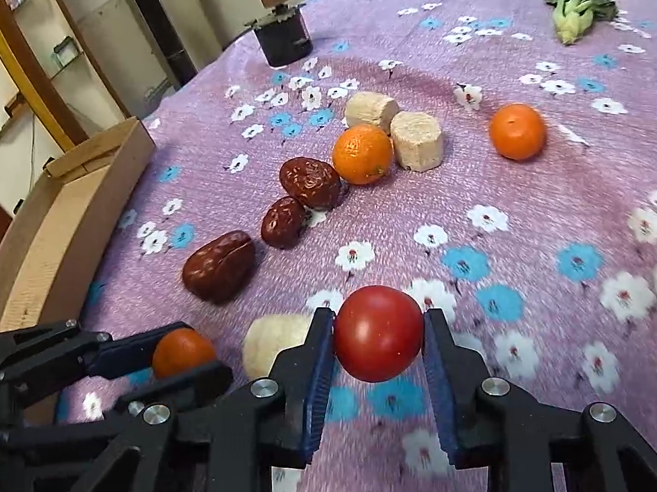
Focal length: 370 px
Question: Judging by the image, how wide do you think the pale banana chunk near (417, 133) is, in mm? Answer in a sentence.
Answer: In reality, the pale banana chunk near (417, 133) is 30 mm wide.

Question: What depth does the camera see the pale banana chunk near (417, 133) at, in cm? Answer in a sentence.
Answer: The pale banana chunk near (417, 133) has a depth from the camera of 21.0 cm.

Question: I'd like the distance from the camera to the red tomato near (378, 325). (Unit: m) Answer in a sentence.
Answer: The red tomato near (378, 325) is at a depth of 0.107 m.

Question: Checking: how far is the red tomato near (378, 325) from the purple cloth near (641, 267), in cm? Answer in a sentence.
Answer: The segment joining the red tomato near (378, 325) and the purple cloth near (641, 267) has a length of 12.7 cm.

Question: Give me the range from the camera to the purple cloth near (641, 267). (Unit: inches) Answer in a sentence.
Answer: The purple cloth near (641, 267) lies at roughly 5.4 in from the camera.

